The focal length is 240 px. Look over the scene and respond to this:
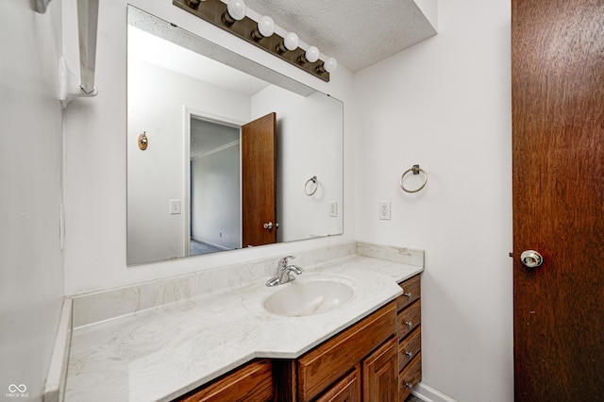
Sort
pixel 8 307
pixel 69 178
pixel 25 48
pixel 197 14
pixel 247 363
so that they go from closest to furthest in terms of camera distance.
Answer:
1. pixel 8 307
2. pixel 25 48
3. pixel 247 363
4. pixel 69 178
5. pixel 197 14

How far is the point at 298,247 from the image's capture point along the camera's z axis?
139 centimetres

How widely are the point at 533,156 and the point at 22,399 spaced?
1.51 metres

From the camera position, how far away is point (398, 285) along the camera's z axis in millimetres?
1180

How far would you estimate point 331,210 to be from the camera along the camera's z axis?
1.59m

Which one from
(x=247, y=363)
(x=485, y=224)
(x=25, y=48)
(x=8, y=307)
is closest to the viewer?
(x=8, y=307)

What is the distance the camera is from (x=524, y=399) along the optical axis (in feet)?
3.41

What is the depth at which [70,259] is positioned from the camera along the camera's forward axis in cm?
75

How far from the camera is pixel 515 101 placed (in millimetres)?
1045

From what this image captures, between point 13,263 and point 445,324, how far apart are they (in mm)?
1653

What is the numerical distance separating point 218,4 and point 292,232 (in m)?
1.12

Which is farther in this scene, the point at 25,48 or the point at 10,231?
the point at 25,48

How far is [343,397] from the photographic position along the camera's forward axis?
0.79 meters

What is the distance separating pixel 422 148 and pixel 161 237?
141cm

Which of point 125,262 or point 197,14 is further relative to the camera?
point 197,14

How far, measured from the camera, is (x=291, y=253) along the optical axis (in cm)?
134

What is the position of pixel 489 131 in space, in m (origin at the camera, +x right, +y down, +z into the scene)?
(0.92, -0.34, 1.19)

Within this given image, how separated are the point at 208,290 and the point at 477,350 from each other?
1354 mm

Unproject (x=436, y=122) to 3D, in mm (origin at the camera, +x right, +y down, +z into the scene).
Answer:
(758, -444, 1364)

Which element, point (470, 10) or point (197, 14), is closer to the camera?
point (197, 14)

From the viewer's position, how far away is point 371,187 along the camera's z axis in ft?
5.44

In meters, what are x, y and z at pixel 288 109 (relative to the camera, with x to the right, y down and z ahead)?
(-0.08, -0.52, 1.37)

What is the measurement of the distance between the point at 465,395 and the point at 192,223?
1619 mm
